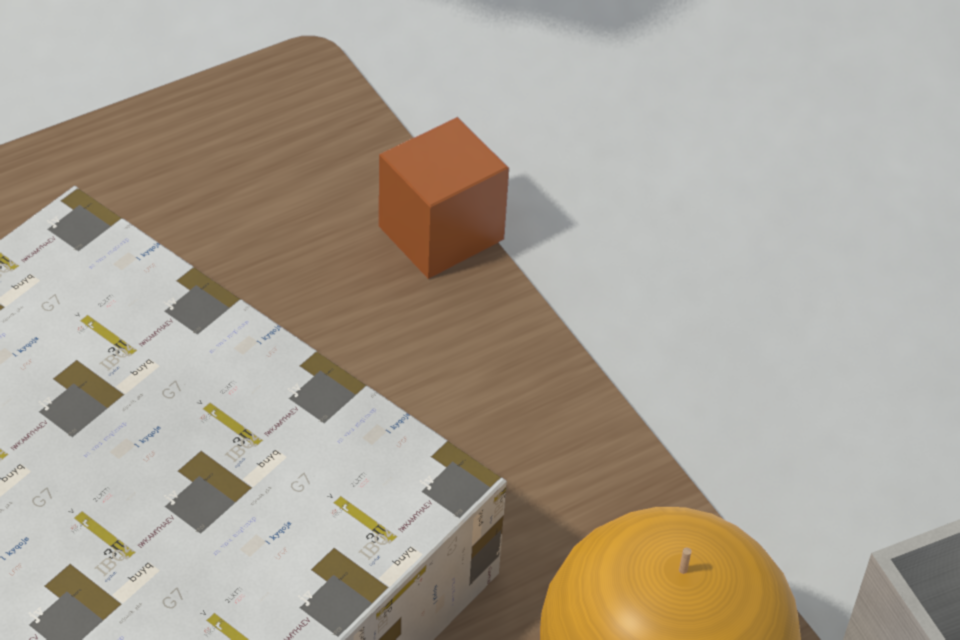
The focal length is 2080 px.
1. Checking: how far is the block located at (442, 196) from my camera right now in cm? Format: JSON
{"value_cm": 76.7}
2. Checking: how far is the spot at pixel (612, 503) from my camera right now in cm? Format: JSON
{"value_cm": 73.0}
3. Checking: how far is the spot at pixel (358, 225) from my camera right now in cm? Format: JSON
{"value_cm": 81.2}
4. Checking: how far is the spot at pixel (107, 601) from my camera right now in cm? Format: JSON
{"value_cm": 63.2}
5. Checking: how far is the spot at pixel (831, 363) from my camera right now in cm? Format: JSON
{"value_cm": 77.9}
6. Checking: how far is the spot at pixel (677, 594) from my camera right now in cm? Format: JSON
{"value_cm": 61.9}
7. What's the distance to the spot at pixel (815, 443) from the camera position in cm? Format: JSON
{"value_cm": 75.5}
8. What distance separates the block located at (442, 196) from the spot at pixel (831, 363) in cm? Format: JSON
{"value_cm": 15.9}
